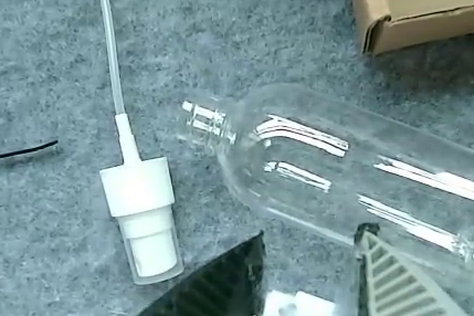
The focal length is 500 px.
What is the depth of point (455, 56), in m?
0.166
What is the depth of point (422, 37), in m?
0.153
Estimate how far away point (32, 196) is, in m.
0.188
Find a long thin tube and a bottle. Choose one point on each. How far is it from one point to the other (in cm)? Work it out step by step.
Long thin tube: pixel (109, 32), depth ≈ 18.0 cm
Bottle: pixel (320, 162), depth ≈ 17.4 cm
Gap across the image ≈ 8.9 cm
Depth gap = 18.0 − 17.4 = 0.6 cm
Straight-line distance = √(gap across the image² + depth gap²) = √(8.9² + 0.6²) = 8.9 cm
